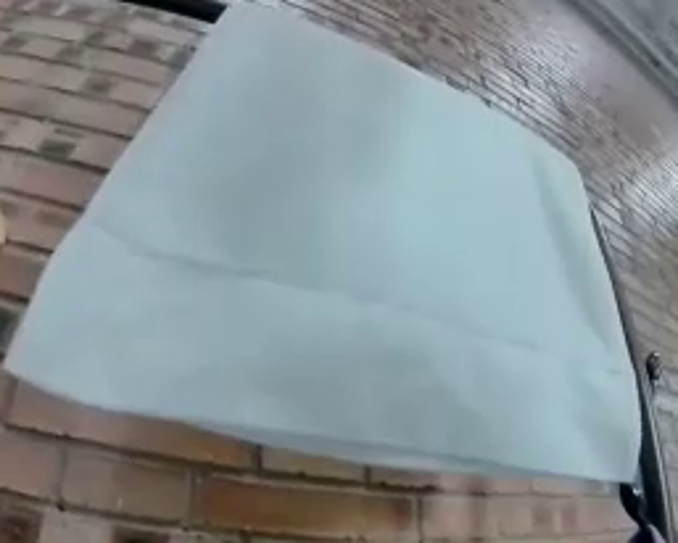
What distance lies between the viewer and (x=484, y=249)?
12.11 inches

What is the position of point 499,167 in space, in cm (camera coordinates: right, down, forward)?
(15.3, -10.6, 37.2)

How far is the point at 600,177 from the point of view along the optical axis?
1034mm

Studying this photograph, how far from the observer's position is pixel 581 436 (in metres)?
0.252

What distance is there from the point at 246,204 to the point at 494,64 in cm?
113.5

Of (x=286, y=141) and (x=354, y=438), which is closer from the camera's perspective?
(x=354, y=438)

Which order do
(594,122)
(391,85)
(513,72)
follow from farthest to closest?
(594,122) > (513,72) > (391,85)

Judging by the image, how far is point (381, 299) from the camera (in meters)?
0.254

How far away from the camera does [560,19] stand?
206.7cm

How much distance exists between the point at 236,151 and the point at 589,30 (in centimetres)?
328.8

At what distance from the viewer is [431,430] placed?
0.224 m

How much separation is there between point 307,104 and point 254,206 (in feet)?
0.374

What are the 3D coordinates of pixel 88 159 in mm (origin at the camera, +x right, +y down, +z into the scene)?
(-304, -145, 462)

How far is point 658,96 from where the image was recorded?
258.1 cm

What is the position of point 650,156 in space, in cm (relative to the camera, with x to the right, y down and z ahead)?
(134.4, -58.0, 147.3)

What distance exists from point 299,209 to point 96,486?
0.965ft

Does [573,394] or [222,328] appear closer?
[222,328]

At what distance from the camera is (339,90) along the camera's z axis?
0.341 metres

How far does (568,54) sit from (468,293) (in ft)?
6.496

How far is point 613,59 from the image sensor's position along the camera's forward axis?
2283 mm

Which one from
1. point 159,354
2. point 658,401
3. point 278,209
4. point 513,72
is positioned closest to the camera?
point 159,354

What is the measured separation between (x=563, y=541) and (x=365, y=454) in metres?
0.452

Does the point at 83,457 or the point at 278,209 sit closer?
the point at 278,209
